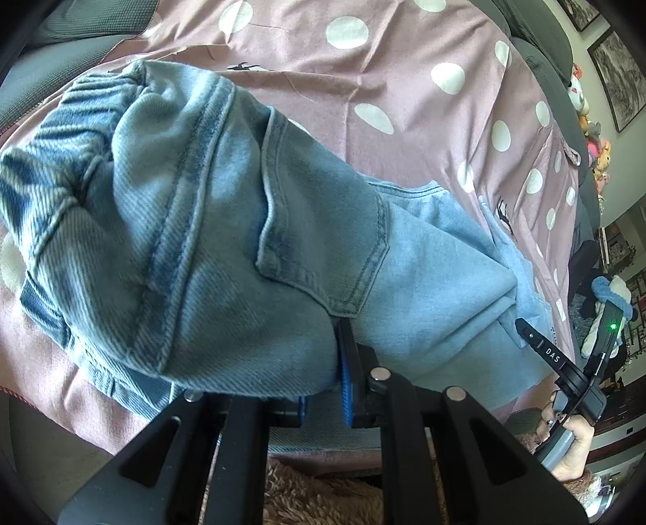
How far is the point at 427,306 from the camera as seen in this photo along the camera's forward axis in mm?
146

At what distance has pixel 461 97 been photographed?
12.63 inches

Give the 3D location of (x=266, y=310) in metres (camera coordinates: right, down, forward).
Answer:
(-0.018, 0.015, 0.077)

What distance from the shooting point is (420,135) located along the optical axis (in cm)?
34.5

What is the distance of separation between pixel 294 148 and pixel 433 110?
36.3 cm

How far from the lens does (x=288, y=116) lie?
8.36 inches

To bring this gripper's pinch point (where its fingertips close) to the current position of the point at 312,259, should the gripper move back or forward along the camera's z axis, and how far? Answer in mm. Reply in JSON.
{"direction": "back", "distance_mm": 25}

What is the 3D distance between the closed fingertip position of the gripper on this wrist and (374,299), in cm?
3.2

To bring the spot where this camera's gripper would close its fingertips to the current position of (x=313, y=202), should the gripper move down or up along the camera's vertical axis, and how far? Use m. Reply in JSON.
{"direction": "up", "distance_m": 0.065}

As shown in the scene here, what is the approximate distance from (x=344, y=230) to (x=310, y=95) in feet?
0.771

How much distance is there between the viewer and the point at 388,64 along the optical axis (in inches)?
12.13

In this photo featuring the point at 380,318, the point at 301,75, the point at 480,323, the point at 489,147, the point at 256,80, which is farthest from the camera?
the point at 489,147

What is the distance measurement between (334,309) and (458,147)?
39.8cm

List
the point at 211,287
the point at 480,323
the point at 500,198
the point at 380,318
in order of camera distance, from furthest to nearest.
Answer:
1. the point at 500,198
2. the point at 480,323
3. the point at 380,318
4. the point at 211,287

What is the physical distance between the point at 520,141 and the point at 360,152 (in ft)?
1.520

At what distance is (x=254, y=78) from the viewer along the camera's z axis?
8.36 inches

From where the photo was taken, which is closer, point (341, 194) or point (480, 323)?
point (341, 194)

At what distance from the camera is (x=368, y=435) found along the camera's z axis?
9.9 cm

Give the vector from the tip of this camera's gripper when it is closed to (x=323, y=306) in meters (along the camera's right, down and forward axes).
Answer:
(0.000, -0.016, -0.024)

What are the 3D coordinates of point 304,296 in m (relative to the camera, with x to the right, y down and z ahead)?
(-0.008, 0.012, 0.095)

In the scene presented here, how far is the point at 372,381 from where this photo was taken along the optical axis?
0.074 meters

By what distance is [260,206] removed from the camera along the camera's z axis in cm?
8.4

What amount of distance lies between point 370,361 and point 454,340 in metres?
0.099

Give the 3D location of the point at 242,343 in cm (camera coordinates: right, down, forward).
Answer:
(-2.4, 2.3, 6.7)

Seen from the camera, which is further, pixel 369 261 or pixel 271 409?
pixel 369 261

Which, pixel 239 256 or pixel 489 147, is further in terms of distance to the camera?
pixel 489 147

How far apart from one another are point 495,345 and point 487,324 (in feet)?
0.099
